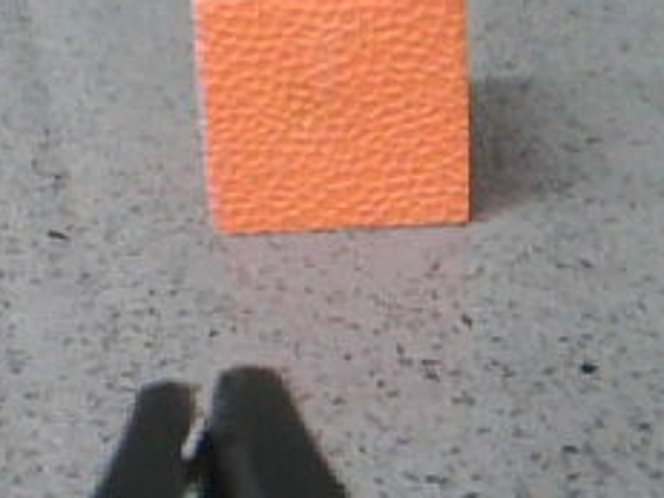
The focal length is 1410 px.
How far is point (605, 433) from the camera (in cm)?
25.4
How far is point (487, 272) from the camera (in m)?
0.31
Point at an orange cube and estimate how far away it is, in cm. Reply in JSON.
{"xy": [332, 21], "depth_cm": 30.3}
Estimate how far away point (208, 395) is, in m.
0.26
